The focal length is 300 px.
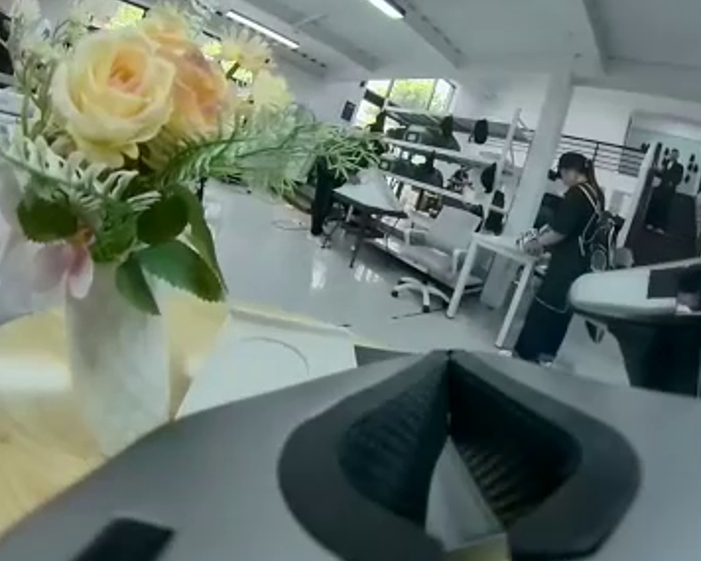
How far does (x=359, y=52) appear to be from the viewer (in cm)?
391.1

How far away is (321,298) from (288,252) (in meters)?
0.870

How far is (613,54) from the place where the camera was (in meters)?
1.516

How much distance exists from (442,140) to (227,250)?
240.7cm

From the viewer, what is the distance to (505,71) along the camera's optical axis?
254.1cm

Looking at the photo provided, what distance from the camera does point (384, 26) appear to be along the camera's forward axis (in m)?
2.938

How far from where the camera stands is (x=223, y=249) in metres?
2.710

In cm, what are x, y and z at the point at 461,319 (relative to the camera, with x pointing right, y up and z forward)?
(92.3, -36.5, 245.7)

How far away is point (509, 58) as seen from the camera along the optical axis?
245.3 cm

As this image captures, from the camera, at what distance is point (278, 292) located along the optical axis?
228.9 cm

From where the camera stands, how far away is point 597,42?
137.1 centimetres

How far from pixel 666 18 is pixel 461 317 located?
3049mm

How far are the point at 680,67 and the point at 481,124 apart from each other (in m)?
2.083

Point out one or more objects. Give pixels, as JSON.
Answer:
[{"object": "white vase", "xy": [125, 359]}]

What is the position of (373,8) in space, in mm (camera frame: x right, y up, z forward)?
(60, 3136, 2606)

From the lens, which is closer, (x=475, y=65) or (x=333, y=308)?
(x=333, y=308)

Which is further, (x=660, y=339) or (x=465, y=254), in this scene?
(x=465, y=254)

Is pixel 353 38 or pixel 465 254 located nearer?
pixel 465 254
